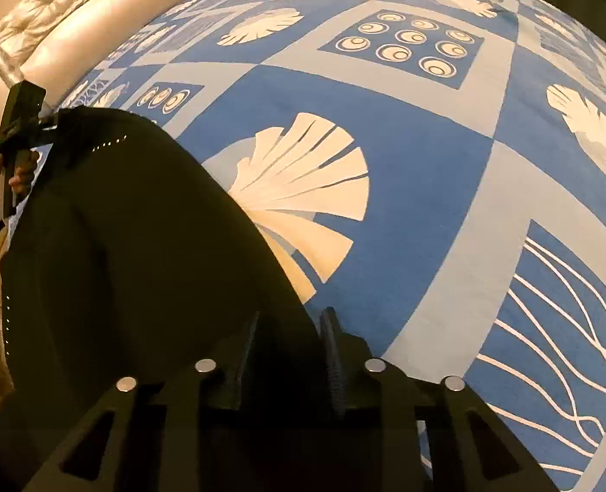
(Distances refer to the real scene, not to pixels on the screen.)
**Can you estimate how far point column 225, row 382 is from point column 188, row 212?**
0.108 m

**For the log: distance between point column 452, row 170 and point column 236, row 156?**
0.137 m

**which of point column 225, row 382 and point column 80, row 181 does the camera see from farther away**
Point column 80, row 181

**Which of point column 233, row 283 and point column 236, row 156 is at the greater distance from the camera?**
Point column 236, row 156

